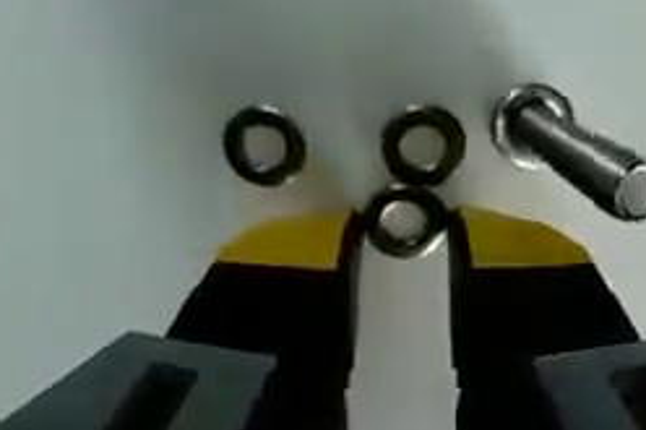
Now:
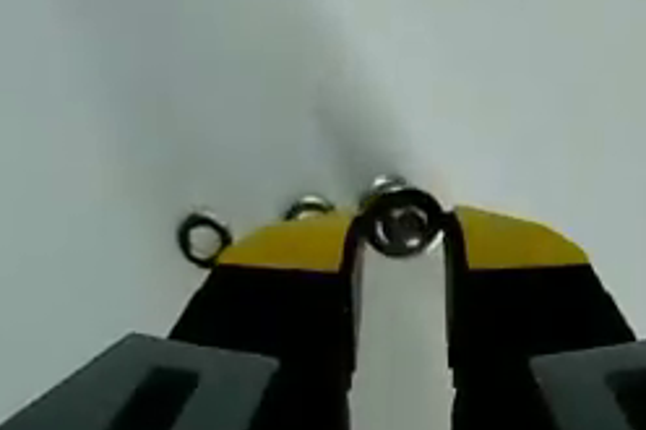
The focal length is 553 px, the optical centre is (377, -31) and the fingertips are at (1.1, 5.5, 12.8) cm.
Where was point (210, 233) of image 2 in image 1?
[271, 134]
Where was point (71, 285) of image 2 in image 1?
[64, 197]
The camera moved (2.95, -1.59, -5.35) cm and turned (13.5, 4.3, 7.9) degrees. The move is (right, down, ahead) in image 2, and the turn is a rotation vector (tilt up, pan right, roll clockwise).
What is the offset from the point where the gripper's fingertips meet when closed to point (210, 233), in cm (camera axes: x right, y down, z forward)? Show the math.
In image 1: (271, 134)
Lens distortion: too large to triangulate
Depth by eye ≈ 16.1 cm
Right of the camera ≈ -5.5 cm
Down from the camera ≈ 8.7 cm
Offset = (right, down, depth) - fingertips = (-5.5, 8.7, 16.1) - (1.1, 5.5, 12.8) = (-6.6, 3.2, 3.3) cm
Would closing now pinch that exact spot? no
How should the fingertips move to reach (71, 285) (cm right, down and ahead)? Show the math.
In image 1: (64, 197)
Lens distortion: too large to triangulate
Depth by eye ≈ 15.1 cm
Right of the camera ≈ -10.9 cm
Down from the camera ≈ 11.3 cm
Offset = (right, down, depth) - fingertips = (-10.9, 11.3, 15.1) - (1.1, 5.5, 12.8) = (-12.0, 5.8, 2.3) cm
Would closing now pinch that exact spot? no
